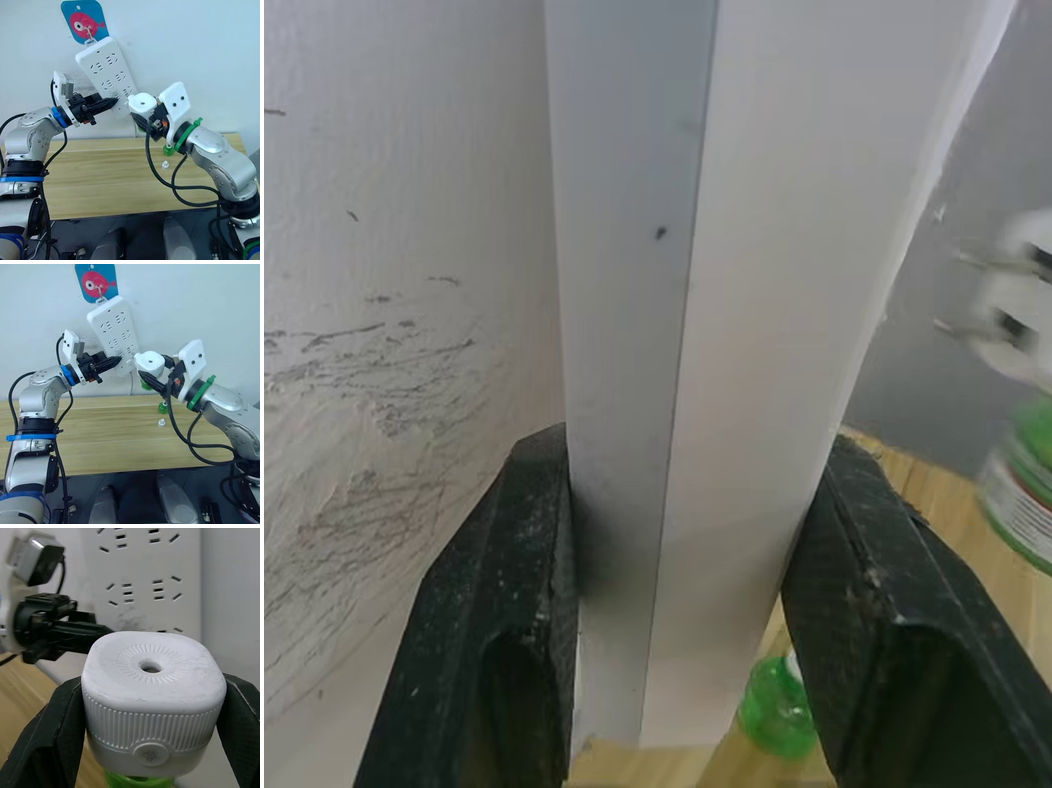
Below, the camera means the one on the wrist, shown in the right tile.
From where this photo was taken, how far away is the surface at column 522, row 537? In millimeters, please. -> 67mm
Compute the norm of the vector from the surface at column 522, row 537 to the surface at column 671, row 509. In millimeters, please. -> 16mm
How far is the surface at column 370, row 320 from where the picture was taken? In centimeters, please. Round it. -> 10cm
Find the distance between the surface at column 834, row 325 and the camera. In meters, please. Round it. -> 0.06m
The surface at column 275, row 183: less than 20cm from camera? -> Yep
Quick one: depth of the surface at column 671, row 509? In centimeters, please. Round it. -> 7cm
